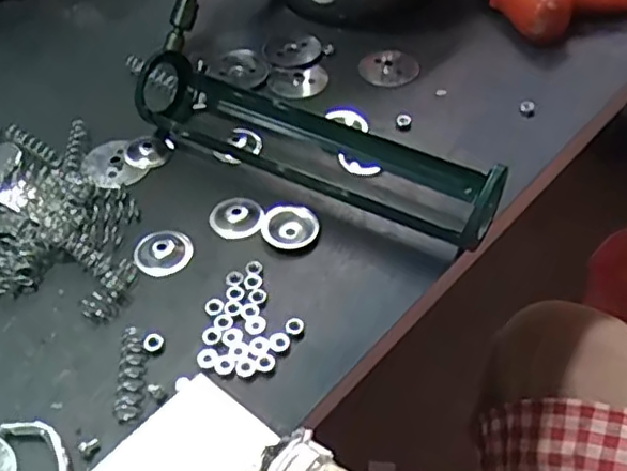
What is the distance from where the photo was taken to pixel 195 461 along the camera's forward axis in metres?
0.314

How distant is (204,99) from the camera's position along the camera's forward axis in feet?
1.601

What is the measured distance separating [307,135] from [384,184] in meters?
0.064

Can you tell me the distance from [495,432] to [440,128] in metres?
0.252

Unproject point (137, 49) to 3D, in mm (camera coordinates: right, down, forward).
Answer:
(-142, -150, 541)

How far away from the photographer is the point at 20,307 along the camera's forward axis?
0.378 metres

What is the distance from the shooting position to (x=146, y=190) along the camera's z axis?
0.439 meters

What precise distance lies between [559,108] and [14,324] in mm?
403

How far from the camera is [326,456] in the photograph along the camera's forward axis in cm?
29.2

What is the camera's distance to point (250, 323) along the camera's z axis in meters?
0.365

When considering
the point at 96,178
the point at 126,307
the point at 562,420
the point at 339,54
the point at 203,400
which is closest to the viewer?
the point at 203,400

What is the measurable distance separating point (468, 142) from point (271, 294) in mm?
203

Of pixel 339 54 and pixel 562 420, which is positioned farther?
pixel 339 54

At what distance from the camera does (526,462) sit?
0.508 meters

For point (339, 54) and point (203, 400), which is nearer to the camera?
point (203, 400)

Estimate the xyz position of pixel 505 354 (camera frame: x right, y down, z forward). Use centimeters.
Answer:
(17.1, 10.6, 59.5)

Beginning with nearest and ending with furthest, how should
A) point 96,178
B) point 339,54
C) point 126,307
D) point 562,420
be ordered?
point 126,307
point 96,178
point 562,420
point 339,54

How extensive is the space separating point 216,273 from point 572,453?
0.951 ft

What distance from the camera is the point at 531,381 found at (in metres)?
0.582

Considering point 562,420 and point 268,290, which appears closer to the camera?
point 268,290

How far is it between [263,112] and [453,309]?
56.6cm

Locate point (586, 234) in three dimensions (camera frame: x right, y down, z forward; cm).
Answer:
(57.8, -0.1, 141.7)

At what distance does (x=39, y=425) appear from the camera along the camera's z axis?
32.5cm
